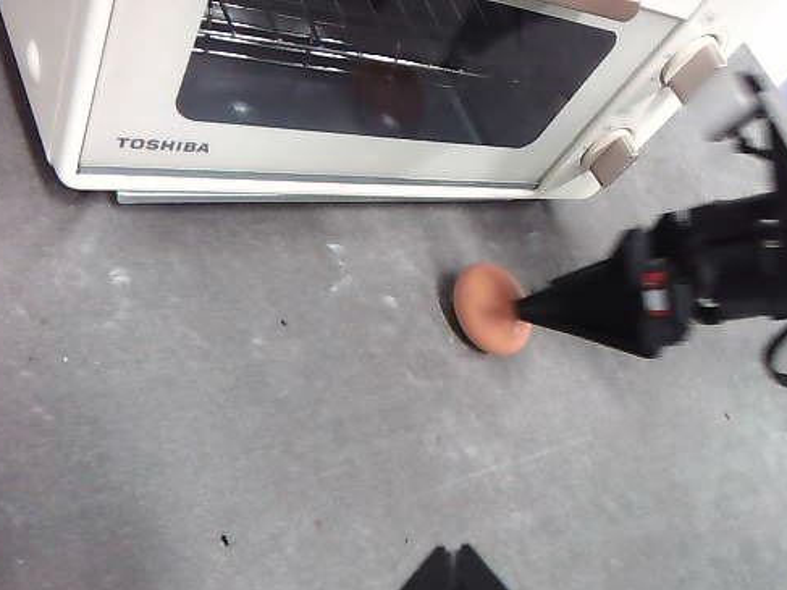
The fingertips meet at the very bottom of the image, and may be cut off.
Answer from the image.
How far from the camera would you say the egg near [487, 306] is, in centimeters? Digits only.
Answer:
44
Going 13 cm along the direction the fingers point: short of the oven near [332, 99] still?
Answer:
yes
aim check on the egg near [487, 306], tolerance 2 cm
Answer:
no
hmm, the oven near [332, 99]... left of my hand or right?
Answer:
left
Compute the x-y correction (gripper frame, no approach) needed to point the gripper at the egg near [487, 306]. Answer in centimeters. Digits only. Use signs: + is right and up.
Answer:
(2, -4)
